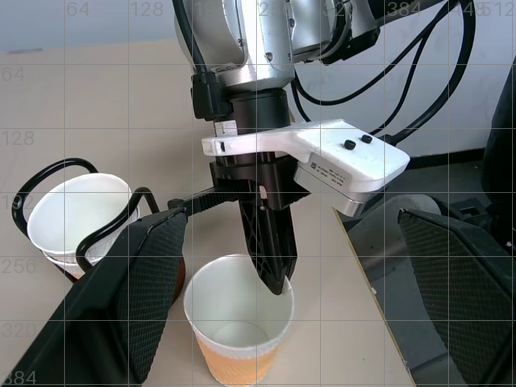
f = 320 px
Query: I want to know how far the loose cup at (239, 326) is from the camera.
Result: 0.271 m.
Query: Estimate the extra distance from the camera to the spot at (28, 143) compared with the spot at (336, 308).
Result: 0.149 m.
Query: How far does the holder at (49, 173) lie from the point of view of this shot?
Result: 0.233 m.
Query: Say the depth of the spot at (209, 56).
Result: 0.182 m.
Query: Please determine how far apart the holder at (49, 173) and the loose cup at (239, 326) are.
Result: 0.193 m.
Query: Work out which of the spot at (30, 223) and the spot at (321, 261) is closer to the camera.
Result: The spot at (30, 223).
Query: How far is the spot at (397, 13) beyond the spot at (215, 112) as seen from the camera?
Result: 0.064 m.
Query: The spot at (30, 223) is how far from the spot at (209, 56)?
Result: 0.167 m.
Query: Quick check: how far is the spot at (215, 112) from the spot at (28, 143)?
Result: 0.392 m.
